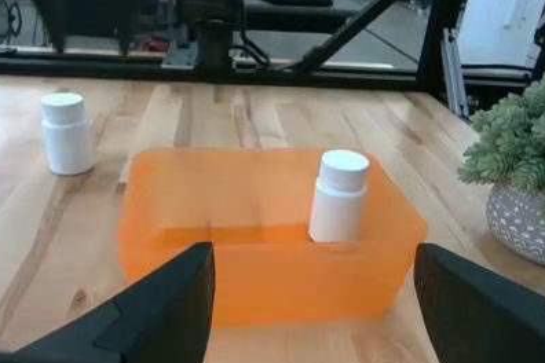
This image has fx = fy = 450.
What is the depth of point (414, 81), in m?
0.75
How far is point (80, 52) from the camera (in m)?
0.73
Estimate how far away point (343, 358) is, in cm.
26.9
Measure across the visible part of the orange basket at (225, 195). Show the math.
True span ≈ 18.6 cm
Opposite edges: (118, 236), (423, 239)
Span in pixels = √((423 - 118)² + (239 - 236)²) = 305 px
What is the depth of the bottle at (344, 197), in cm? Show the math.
True span ≈ 3.6 cm
Opposite edges: (315, 193), (363, 200)
Span in pixels = √((363 - 315)² + (200 - 193)²) = 49 px
Depth = focal length · true span / span in pixels = 450 · 3.6 / 49 = 33.1 cm
